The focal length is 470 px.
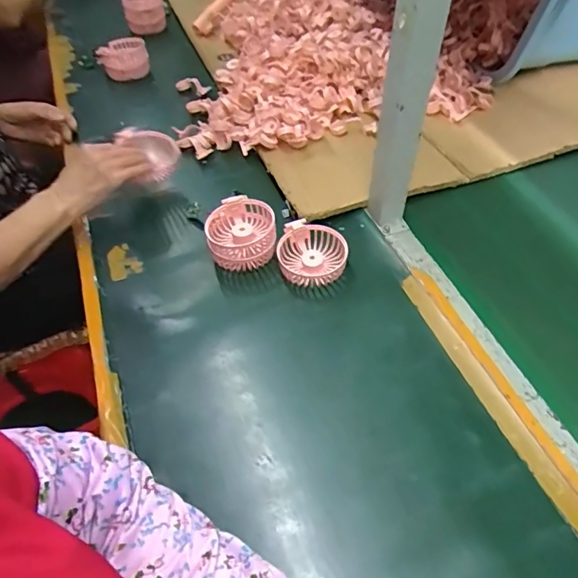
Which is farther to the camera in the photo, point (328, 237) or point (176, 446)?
point (328, 237)

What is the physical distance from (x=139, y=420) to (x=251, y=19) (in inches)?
31.94

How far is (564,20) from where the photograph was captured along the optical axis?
0.796 metres

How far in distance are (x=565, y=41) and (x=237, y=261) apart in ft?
2.414

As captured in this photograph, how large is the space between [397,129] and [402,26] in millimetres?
117

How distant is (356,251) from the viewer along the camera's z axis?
64.3 cm

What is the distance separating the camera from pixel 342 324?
0.569 meters

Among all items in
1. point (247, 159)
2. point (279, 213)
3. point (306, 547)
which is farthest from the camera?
point (247, 159)

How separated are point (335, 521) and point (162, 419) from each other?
0.199 metres

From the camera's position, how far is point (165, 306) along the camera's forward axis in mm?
592

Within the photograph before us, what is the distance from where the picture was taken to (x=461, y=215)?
2.321 feet

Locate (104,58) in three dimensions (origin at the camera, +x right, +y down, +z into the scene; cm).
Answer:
(-32.0, -40.2, 82.5)

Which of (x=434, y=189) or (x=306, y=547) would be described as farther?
(x=434, y=189)

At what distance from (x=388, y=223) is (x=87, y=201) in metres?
0.401

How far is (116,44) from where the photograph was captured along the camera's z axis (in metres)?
0.852

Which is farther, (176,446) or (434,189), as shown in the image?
(434,189)

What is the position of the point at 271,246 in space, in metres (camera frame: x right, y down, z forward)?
(-0.023, -0.057, 0.627)

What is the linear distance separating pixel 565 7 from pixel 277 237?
618 millimetres

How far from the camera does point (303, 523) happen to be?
434 millimetres

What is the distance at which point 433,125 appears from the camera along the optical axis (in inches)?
32.31

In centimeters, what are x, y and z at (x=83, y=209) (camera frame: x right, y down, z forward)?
(-26.0, -10.1, 60.0)

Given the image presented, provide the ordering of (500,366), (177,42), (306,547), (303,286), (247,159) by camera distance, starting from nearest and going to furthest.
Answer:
(306,547) → (500,366) → (303,286) → (247,159) → (177,42)

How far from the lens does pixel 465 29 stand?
2.951ft
